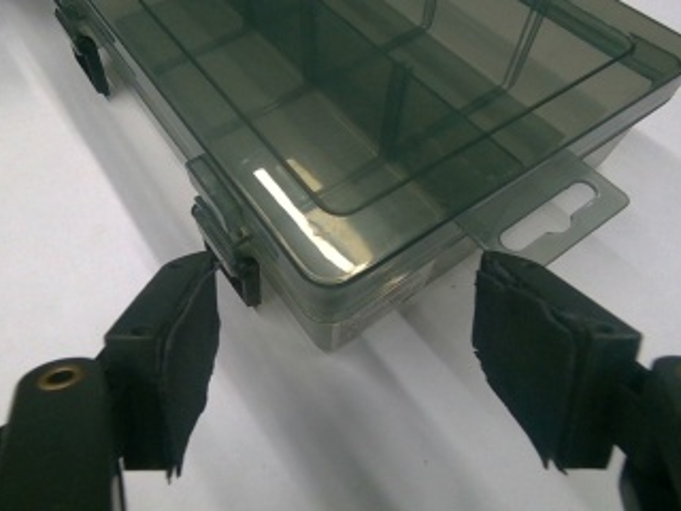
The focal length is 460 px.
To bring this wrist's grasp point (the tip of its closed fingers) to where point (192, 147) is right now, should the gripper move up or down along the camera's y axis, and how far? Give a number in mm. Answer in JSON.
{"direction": "up", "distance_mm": 33}

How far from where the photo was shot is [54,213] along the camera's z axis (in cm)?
15.7

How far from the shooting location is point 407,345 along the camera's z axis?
13.9 centimetres

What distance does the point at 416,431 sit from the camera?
0.127 m

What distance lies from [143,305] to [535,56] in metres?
0.163

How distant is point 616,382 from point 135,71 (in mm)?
139

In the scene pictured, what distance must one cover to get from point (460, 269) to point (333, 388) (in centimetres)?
5.6

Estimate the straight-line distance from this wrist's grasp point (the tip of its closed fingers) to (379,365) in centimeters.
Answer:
3.6

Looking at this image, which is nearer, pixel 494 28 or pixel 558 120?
pixel 558 120

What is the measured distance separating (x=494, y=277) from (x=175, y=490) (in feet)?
0.311

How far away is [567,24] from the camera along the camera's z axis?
15.6cm

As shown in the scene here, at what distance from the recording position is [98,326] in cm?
13.7

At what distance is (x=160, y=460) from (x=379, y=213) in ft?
0.207

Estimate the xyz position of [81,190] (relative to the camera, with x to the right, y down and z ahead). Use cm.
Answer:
(-9.5, -2.4, 16.2)

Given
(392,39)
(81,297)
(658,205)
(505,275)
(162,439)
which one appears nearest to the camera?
(162,439)

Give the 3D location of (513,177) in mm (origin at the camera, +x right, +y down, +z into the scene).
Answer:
(40, -18, 110)

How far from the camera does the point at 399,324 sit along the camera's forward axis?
5.59 inches

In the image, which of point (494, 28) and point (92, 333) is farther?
point (494, 28)

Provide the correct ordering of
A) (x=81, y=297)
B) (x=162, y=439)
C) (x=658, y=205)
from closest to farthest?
(x=162, y=439), (x=81, y=297), (x=658, y=205)

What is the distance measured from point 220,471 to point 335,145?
11.6 centimetres

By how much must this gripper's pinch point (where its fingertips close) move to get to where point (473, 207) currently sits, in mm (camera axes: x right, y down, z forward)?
(29, -17, -7)

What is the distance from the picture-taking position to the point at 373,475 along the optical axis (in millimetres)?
121

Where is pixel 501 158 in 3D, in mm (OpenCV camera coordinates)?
(38, -23, 112)

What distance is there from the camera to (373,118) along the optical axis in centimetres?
16.6

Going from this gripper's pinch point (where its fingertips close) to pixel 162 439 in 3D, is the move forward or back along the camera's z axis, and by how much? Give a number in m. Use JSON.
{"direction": "back", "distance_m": 0.051}

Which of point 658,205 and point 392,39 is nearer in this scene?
point 658,205

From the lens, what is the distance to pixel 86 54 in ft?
0.555
